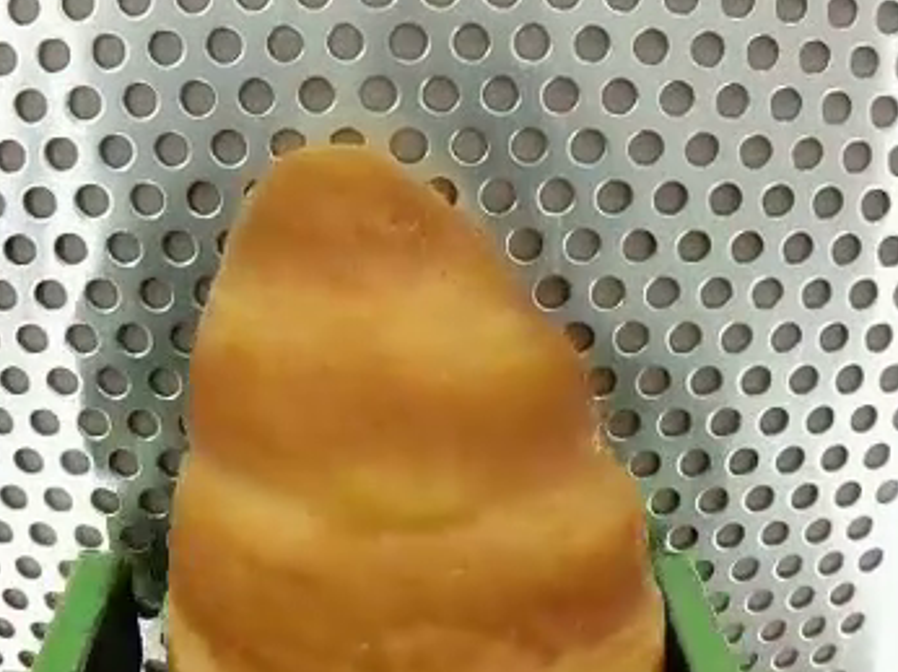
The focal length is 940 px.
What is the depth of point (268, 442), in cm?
10.2
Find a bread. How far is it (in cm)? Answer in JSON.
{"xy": [419, 613], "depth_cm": 9.9}
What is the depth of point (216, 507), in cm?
10.4
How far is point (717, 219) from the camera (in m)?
0.12
